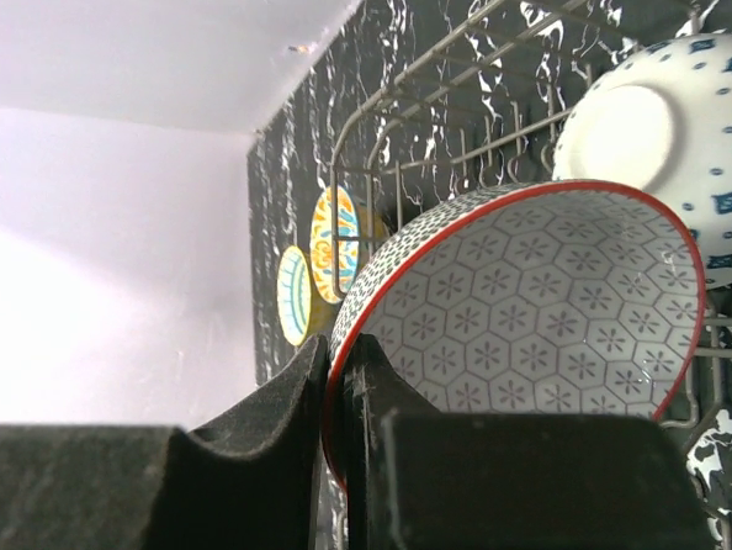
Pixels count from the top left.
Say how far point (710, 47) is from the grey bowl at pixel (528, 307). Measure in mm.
It's about 127 millimeters.
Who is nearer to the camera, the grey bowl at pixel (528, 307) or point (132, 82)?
The grey bowl at pixel (528, 307) is the nearer one.
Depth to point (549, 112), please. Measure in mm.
The camera is 315 millimeters from point (549, 112).
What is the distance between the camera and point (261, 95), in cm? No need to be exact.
About 83 centimeters.
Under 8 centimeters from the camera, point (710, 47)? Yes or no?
no
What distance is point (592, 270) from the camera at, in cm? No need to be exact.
The depth is 16 centimeters.
